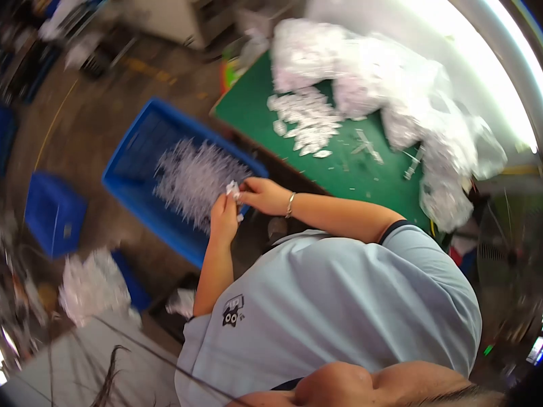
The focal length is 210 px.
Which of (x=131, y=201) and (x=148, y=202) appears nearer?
(x=131, y=201)

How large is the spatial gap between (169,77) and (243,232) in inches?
58.58

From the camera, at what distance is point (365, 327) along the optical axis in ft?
0.573

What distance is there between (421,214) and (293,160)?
0.598m

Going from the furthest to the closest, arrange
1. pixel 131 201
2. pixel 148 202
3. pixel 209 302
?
pixel 148 202, pixel 131 201, pixel 209 302

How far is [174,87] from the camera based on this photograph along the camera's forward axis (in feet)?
4.622

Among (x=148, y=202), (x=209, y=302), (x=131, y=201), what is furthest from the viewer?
(x=148, y=202)

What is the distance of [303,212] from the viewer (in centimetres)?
40.3

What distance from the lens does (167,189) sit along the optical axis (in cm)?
136.1

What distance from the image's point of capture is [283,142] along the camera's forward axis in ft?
2.187

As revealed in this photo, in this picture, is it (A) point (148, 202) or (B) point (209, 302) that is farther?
(A) point (148, 202)

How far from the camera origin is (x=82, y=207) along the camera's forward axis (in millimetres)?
1396

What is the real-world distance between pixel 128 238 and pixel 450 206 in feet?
7.069

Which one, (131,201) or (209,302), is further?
(131,201)

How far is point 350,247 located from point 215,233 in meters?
0.277

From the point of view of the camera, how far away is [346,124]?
67.5 cm

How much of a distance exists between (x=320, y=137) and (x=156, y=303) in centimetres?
148.3

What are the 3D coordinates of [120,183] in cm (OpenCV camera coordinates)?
(-84.9, -11.2, 94.7)

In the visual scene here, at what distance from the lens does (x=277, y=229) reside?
1.348 meters

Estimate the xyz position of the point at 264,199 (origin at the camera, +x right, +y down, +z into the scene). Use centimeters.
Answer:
(-1.4, -0.8, 42.1)

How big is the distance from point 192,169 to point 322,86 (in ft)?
2.693

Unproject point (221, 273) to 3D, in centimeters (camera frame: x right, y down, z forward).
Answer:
(-10.6, 15.2, 42.5)

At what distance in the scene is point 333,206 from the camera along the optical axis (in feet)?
1.230
